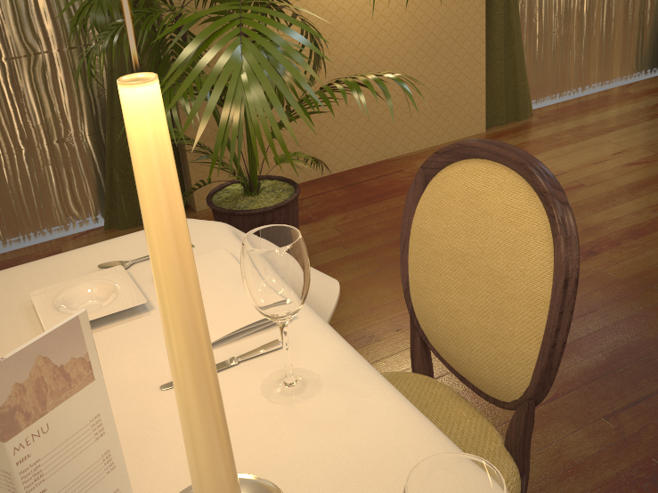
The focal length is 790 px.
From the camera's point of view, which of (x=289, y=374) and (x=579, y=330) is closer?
(x=289, y=374)

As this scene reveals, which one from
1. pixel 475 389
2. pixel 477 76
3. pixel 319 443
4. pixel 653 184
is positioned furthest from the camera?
pixel 477 76

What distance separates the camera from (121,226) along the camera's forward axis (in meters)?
3.47

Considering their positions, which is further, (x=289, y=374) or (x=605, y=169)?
(x=605, y=169)

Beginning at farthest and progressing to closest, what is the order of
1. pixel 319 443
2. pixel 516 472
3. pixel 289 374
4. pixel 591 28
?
pixel 591 28
pixel 516 472
pixel 289 374
pixel 319 443

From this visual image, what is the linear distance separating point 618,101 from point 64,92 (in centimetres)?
303

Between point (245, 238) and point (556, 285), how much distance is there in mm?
484

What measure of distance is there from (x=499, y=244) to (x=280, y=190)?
1.76m

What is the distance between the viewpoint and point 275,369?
3.69ft

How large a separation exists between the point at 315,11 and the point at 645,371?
6.96 feet

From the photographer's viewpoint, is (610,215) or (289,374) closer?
(289,374)

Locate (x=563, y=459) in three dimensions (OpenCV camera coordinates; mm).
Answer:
(587, 534, 1974)

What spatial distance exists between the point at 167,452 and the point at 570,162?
3.13 meters

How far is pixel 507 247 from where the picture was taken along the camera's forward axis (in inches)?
50.1

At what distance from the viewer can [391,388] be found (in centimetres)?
107

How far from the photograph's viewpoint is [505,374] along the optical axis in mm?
1320

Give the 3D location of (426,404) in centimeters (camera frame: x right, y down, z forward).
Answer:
(18, 29, 144)

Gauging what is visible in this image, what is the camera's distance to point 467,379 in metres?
1.48

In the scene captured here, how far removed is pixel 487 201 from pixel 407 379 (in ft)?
1.38

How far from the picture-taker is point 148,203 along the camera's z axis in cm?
32

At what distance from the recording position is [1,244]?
3397mm

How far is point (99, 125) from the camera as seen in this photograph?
11.2 feet

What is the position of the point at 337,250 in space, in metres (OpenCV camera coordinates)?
(0.03, 0.02, 3.12)
